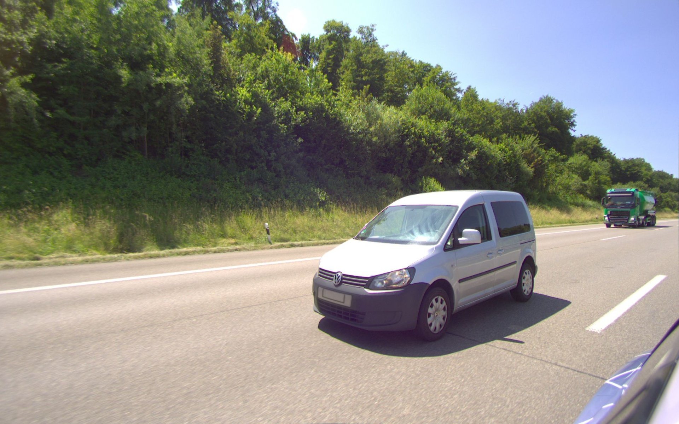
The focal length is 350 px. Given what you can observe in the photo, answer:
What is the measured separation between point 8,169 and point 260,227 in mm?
10420

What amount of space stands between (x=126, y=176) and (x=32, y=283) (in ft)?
34.6

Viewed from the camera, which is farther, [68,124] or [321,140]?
[321,140]

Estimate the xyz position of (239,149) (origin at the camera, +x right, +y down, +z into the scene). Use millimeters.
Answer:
(-5932, -3471, 21797)

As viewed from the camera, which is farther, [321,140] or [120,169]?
[321,140]

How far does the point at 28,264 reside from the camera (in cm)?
932

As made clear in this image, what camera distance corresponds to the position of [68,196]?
1414 centimetres

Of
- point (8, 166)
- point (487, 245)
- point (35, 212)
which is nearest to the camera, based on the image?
point (487, 245)

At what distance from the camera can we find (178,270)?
8671mm

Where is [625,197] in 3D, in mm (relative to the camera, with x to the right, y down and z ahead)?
(28805, -989, 34817)

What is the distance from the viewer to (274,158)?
856 inches

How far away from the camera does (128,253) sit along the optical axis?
1103 centimetres

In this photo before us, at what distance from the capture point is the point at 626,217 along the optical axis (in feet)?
109

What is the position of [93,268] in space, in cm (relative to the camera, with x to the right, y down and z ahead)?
(-620, 149, 901)

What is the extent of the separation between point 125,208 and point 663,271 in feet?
59.5

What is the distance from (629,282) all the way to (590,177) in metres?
82.4

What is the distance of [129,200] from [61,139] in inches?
184

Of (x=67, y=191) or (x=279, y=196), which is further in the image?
(x=279, y=196)

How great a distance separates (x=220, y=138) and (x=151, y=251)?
10.3 metres

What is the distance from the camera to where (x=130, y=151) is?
18.4 m

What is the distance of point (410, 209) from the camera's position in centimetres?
603

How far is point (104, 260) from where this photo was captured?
1033 cm

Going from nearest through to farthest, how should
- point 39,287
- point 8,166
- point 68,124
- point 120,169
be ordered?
point 39,287 → point 8,166 → point 120,169 → point 68,124
